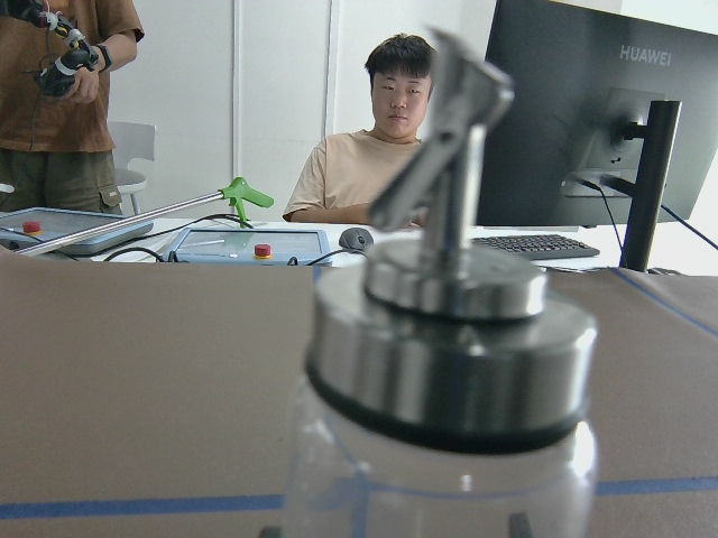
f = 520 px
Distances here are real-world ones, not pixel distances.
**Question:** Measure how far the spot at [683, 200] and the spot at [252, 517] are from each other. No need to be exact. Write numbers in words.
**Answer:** Ninety-five centimetres

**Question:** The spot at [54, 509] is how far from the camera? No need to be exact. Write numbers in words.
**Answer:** Twenty-five centimetres

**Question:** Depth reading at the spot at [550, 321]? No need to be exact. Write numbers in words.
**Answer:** Twenty-two centimetres

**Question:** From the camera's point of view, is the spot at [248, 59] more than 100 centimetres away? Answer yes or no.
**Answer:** Yes

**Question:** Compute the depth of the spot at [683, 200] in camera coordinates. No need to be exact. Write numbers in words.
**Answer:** Ninety-two centimetres

